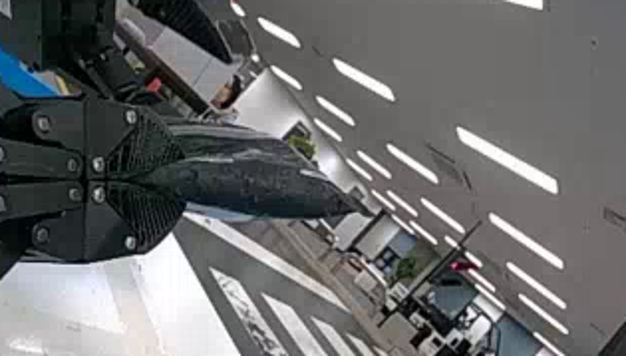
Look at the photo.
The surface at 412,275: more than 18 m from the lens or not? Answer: No
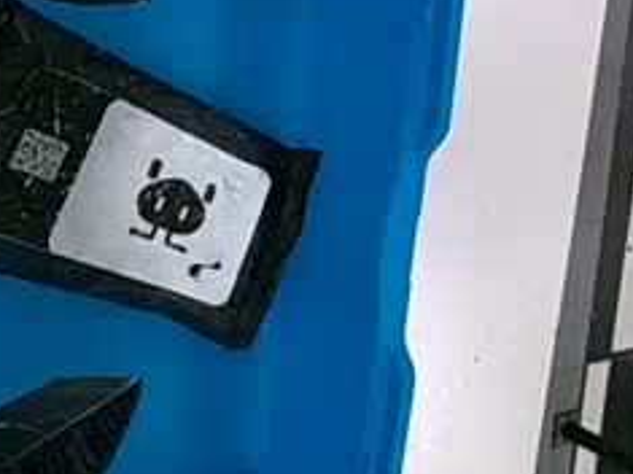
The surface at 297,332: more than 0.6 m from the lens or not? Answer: No
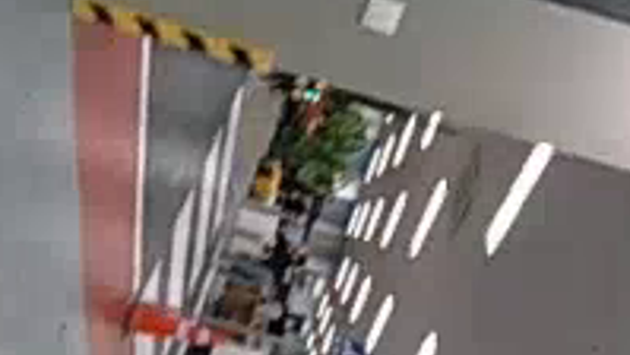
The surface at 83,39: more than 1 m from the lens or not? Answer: Yes
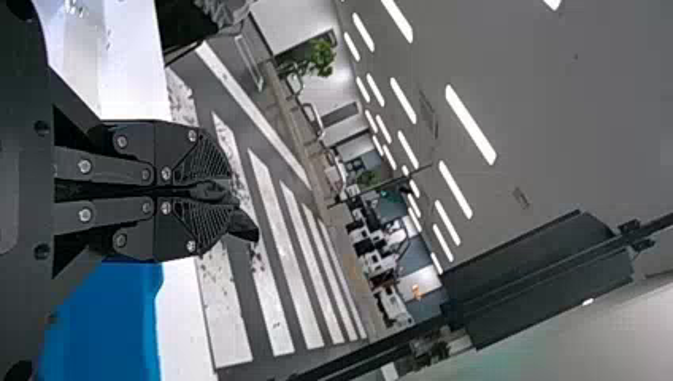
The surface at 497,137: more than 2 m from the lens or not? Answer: Yes
